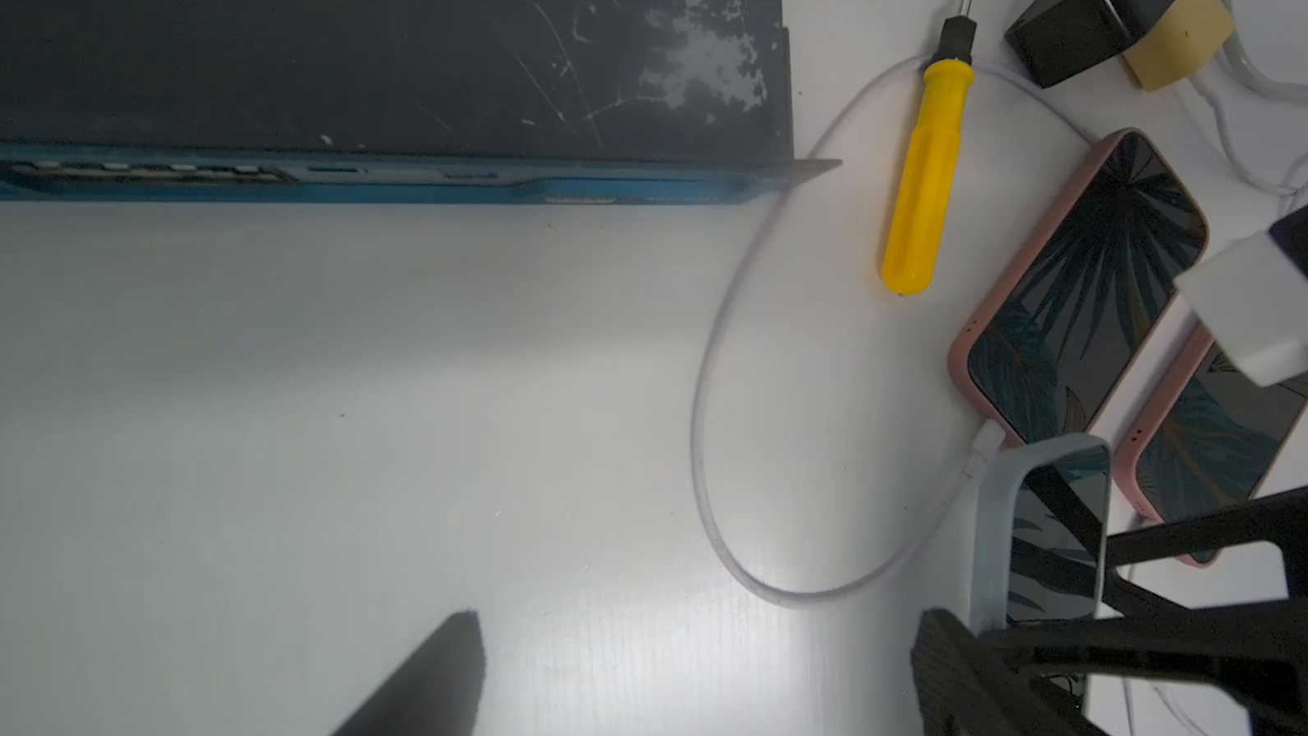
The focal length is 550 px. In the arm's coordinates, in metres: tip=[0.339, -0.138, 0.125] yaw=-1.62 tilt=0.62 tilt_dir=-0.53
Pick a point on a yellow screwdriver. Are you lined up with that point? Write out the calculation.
Yellow screwdriver: pixel (947, 79)
Going straight down, the gripper lands at: (599, 491)
Gap right in the image ≈ 0.138 m
Gap up in the image ≈ 0.152 m
Image right, in the arm's axes = (cos(yaw), sin(yaw)) = (cos(-1.62), sin(-1.62)) = (-0.049, -0.999)
Image up, in the arm's axes = (-sin(yaw), cos(yaw)) = (0.999, -0.049)
Move = gap right × image right + gap up × image up = 0.138 × (-0.049, -0.999) + 0.152 × (0.999, -0.049) = (0.145, -0.145) m
New position = tip + move = (0.339, -0.138) + (0.145, -0.145) = (0.484, -0.283) m
Length of the move = √(0.145² + (-0.145)²) = 0.205 m
Lined up (within 0.02 m)? 0.205 ≥ 0.02, so no
